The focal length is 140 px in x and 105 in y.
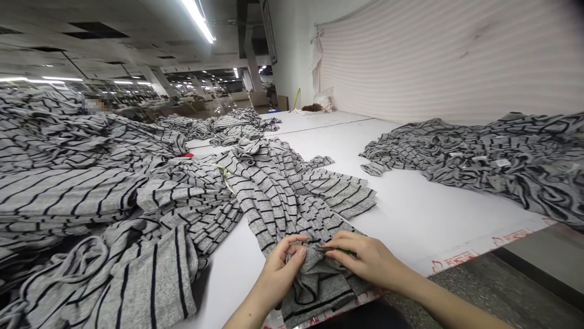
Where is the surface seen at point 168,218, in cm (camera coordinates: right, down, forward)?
(-32.2, 18.7, 37.3)

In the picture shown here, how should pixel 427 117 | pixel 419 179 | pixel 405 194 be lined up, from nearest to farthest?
pixel 405 194, pixel 419 179, pixel 427 117

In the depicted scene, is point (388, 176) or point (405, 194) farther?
point (388, 176)

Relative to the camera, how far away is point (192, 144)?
1205 millimetres

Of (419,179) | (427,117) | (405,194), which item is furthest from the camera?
(427,117)

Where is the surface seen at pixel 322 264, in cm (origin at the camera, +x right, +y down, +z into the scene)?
(6.1, 25.7, 27.5)

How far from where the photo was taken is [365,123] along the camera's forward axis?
51.79 inches

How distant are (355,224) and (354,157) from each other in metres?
0.481

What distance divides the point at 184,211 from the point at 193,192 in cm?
7.2

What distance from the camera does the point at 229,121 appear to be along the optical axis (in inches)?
51.06

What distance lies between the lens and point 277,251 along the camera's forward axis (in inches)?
10.00

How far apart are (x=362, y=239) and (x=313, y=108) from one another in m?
1.940

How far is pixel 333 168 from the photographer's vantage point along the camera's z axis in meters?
0.669

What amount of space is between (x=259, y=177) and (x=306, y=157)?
414 mm

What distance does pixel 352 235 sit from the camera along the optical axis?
262 mm

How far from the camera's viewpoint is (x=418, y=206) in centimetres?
45.2

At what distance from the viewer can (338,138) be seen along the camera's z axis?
1.030m

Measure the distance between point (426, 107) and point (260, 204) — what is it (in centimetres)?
134.5

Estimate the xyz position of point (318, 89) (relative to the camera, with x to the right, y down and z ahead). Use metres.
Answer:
(0.407, -1.483, 2.108)

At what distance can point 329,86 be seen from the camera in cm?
190.0

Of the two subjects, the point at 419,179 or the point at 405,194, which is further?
the point at 419,179

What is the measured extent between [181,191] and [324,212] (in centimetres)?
41.5
